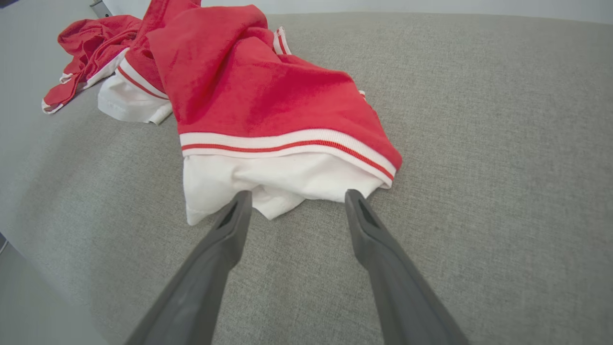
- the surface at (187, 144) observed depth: 16.2cm
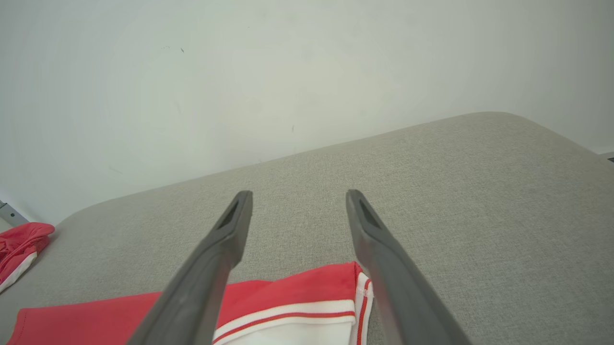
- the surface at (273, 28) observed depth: 48.5cm
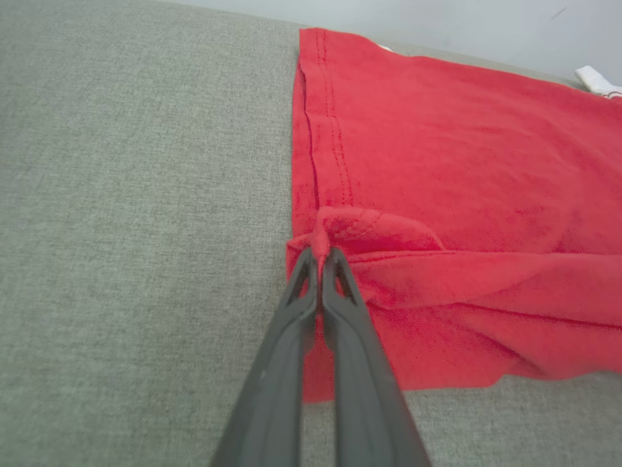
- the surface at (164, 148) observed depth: 14.9cm
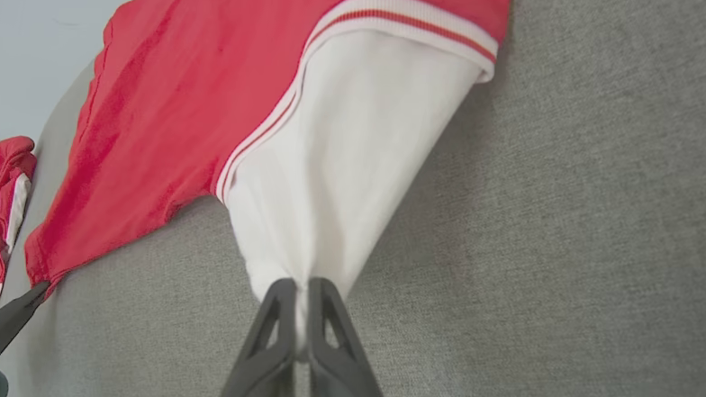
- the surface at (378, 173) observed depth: 13.3cm
